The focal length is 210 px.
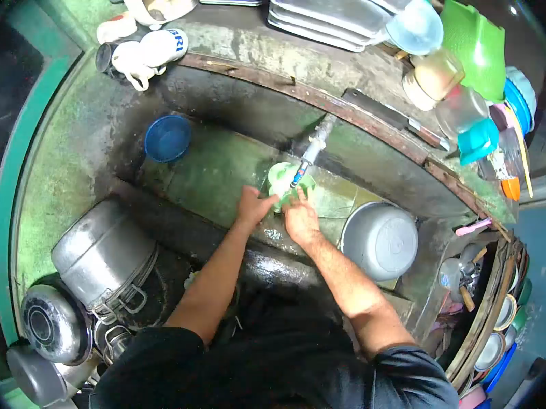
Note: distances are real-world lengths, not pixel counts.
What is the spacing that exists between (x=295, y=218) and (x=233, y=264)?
188 millimetres

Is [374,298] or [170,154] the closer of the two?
[374,298]

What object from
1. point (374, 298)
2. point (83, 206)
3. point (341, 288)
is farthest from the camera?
point (83, 206)

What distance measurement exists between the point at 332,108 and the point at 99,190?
800mm

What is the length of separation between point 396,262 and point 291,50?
0.804m

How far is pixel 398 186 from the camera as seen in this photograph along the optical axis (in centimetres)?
72.4

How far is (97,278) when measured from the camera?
1.155 ft

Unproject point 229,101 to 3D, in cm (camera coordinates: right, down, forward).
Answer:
(-14.6, -35.2, 64.9)

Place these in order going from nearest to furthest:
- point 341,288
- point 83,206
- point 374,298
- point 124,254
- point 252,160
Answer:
point 374,298 → point 341,288 → point 124,254 → point 83,206 → point 252,160

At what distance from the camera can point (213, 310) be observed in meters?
0.359

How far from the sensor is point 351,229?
2.785 ft

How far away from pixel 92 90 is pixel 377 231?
3.530 ft

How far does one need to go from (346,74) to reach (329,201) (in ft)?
1.973

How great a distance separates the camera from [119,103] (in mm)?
509

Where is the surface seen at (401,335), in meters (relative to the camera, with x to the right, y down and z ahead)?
(0.202, 0.202, 0.236)

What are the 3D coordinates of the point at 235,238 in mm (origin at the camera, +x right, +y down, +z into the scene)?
(-81, 73, 450)

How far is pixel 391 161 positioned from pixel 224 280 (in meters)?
0.588

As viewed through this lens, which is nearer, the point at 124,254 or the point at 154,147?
the point at 124,254

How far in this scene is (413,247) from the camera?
2.360 ft

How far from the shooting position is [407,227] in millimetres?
721

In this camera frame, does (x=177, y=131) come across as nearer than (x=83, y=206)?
No

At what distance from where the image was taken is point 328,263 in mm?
430

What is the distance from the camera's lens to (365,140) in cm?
55.2
